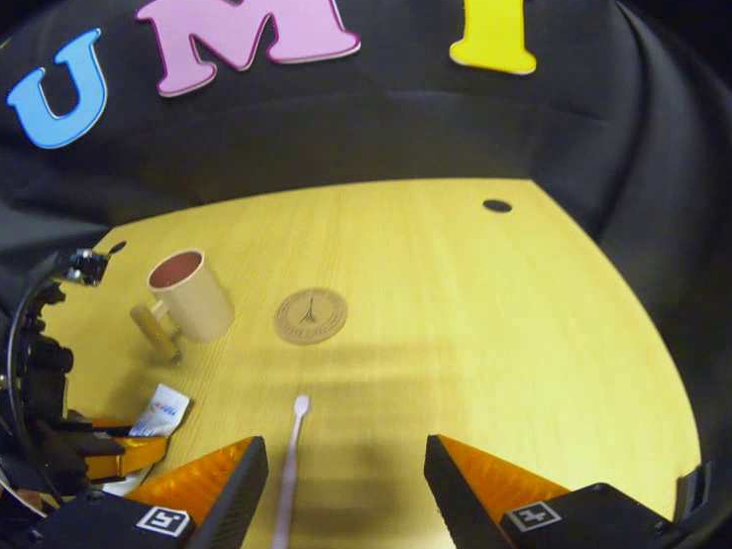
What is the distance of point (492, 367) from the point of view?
0.28m

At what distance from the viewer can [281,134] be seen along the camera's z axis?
1.813 feet

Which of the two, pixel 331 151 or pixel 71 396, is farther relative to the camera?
pixel 331 151

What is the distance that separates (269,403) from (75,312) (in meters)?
0.51

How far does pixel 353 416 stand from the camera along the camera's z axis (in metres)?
0.26

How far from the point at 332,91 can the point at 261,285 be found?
409mm

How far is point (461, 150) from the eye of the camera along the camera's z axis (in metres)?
0.59

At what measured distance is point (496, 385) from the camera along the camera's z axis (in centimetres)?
26.4

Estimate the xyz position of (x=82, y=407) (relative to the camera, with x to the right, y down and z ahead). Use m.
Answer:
(-0.379, 0.195, 0.265)

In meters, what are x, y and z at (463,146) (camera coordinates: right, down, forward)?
(0.201, -0.297, 0.582)

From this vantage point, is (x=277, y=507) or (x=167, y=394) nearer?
(x=277, y=507)

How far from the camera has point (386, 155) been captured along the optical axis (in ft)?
1.98

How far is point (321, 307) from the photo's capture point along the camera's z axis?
377 mm

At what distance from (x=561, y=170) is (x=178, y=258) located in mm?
760

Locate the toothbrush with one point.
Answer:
(288, 478)

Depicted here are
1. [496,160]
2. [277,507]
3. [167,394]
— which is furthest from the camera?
[496,160]

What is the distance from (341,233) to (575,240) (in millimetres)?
387

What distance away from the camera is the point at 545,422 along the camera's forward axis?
0.736 feet
